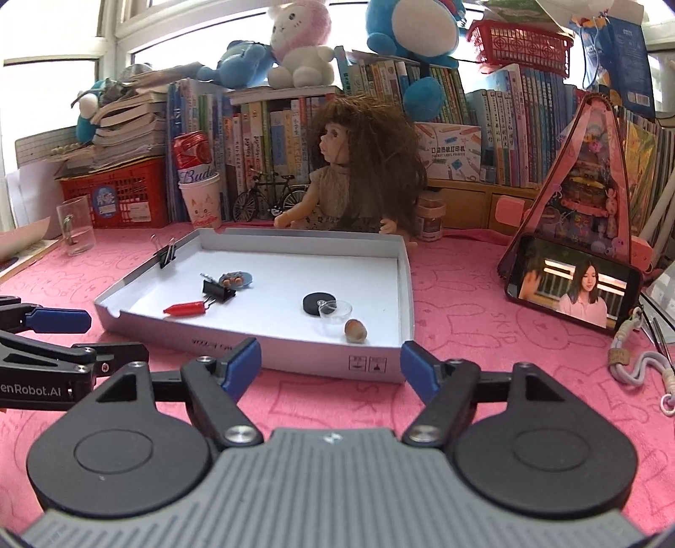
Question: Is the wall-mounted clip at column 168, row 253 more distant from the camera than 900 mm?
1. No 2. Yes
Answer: 1. No

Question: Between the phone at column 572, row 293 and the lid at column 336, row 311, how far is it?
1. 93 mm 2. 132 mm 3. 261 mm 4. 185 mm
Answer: 3. 261 mm

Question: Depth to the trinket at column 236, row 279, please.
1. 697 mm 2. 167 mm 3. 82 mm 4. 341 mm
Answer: 4. 341 mm

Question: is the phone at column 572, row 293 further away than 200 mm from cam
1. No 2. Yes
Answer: 2. Yes

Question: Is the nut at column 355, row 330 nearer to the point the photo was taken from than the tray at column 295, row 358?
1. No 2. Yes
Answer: 1. No

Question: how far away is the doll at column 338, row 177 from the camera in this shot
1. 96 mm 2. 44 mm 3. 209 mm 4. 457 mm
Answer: 4. 457 mm

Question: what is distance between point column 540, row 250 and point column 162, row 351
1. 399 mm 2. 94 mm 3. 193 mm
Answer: 1. 399 mm

